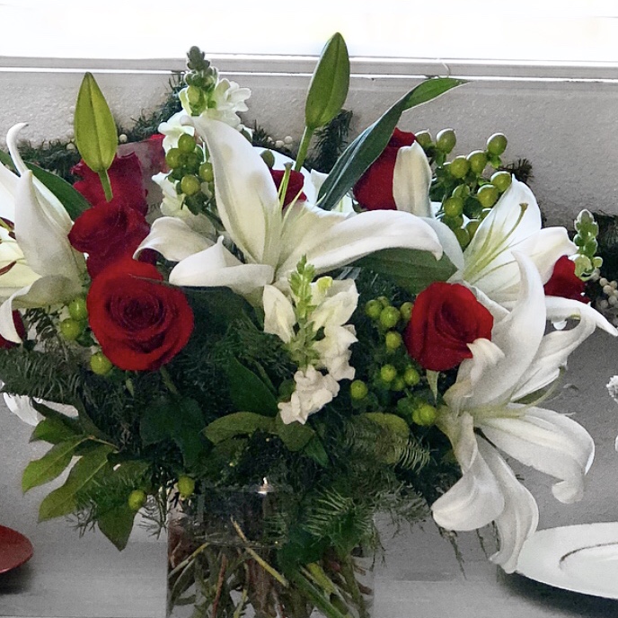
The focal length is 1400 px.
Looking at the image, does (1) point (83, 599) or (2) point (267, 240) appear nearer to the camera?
(2) point (267, 240)

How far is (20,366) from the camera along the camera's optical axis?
97cm

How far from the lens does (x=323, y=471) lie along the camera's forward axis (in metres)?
0.95

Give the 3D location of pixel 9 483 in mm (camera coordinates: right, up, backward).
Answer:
(-323, -188, -1500)

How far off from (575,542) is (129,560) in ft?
1.45

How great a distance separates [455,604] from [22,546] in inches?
16.4

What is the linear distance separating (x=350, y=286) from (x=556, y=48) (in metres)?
0.78

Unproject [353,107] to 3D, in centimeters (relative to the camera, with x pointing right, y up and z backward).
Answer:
(5, 21, -150)

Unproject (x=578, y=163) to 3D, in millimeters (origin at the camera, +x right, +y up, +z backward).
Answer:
(290, 155, -1516)

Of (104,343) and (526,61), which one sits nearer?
(104,343)

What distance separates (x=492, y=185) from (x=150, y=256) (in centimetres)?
24

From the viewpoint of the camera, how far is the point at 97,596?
4.08ft

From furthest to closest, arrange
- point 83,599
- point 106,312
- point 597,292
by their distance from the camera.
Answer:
point 597,292
point 83,599
point 106,312

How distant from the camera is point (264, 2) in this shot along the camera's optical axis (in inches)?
61.0

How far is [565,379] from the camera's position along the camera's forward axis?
1.49 m

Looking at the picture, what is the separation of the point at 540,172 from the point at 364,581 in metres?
0.62

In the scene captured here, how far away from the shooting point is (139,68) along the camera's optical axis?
1491 millimetres

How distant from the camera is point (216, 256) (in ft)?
2.83

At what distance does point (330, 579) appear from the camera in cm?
101

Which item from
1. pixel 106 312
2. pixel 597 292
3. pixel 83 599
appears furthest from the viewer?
pixel 597 292

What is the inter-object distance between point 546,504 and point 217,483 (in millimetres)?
647

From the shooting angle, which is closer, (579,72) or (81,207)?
(81,207)

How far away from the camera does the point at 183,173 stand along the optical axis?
907 millimetres
